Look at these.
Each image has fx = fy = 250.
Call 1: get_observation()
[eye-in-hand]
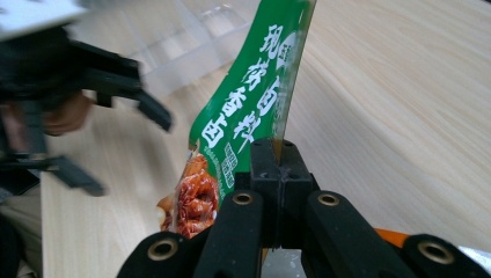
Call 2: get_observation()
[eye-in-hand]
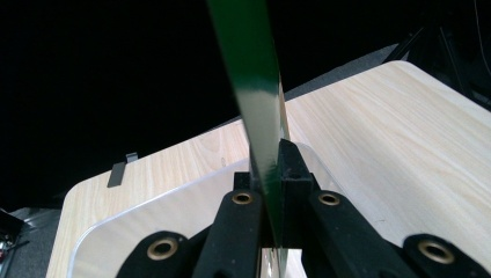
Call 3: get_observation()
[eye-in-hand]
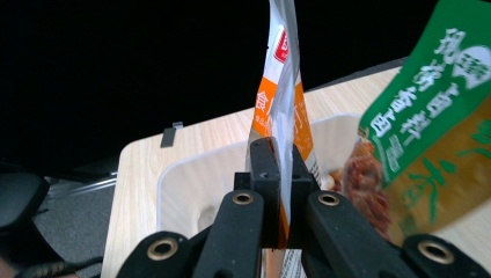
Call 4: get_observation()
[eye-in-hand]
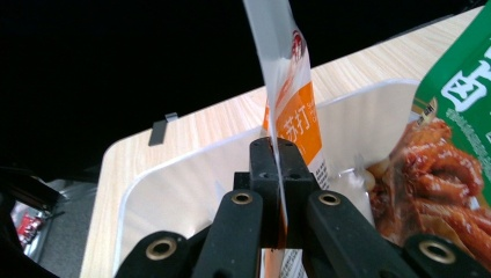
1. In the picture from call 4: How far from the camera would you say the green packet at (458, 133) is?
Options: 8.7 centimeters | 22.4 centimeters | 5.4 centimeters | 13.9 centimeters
13.9 centimeters
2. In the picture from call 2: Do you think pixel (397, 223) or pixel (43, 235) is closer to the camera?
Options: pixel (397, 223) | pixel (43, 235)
pixel (397, 223)
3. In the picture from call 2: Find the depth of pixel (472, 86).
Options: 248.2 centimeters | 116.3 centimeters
116.3 centimeters
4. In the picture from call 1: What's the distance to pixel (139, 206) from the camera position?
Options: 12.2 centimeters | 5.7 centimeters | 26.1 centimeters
26.1 centimeters
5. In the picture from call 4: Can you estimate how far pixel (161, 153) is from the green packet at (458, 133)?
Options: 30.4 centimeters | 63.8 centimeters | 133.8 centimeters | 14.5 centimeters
30.4 centimeters
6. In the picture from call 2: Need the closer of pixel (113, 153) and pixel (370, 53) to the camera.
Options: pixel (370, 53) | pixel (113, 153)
pixel (113, 153)
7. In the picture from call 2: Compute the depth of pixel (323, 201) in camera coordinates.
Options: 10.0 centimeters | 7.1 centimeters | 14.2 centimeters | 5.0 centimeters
7.1 centimeters
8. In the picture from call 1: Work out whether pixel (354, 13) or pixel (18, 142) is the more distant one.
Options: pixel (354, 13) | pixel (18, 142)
pixel (354, 13)
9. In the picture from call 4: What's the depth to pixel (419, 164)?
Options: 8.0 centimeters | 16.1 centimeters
16.1 centimeters
